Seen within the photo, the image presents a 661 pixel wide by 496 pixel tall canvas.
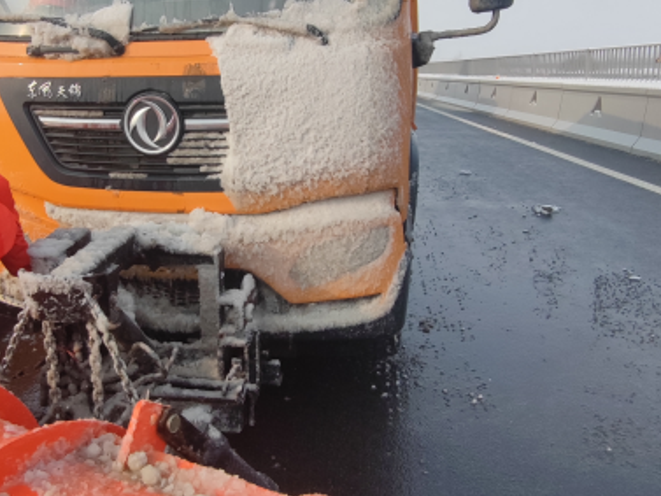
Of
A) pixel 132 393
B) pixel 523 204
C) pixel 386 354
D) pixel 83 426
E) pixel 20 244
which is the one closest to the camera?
pixel 83 426

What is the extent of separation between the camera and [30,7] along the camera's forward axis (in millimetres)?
3011

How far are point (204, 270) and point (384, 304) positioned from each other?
2.68 feet

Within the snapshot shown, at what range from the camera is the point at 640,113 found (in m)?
11.4

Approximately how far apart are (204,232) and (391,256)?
0.80 metres

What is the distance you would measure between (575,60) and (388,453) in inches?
732

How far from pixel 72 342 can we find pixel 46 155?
1.13 m

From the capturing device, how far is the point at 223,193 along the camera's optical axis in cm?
275

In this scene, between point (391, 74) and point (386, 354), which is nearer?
point (391, 74)

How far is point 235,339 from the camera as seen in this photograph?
8.38 feet

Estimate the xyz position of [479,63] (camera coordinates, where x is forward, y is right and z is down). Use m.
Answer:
(29.64, 6.24, -7.93)

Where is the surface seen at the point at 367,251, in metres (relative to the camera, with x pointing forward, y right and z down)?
(2.88, 0.14, 0.01)

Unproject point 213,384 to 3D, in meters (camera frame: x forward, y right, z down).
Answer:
(2.46, -0.43, 0.49)

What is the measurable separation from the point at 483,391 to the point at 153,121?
2.11 meters

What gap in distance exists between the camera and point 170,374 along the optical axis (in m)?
2.57

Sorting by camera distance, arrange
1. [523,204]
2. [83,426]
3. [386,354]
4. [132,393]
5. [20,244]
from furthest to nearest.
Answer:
[523,204]
[386,354]
[20,244]
[132,393]
[83,426]

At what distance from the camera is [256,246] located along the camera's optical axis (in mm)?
2763

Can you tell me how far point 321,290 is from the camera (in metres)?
2.89

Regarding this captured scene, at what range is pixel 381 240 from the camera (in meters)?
2.89

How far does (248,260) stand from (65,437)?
1389 mm

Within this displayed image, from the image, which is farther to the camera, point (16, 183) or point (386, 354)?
point (386, 354)

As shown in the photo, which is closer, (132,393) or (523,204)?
(132,393)

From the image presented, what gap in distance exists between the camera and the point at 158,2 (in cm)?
290
